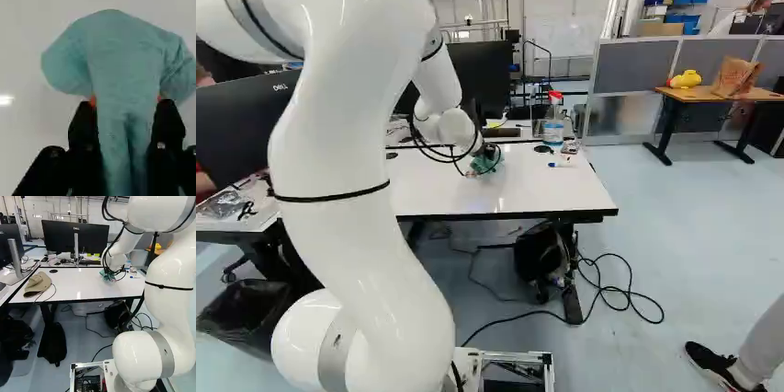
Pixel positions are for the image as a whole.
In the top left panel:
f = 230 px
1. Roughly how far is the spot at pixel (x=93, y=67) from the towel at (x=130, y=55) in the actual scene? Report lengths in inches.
1.0 in
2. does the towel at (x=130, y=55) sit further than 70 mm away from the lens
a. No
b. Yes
b.
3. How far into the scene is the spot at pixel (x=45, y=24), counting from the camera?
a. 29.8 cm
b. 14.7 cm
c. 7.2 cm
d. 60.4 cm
a.
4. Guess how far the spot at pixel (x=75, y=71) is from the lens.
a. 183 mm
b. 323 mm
a.
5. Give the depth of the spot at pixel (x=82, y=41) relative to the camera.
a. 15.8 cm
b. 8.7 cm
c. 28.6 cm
a.
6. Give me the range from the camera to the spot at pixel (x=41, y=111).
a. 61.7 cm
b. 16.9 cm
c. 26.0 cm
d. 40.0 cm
c.
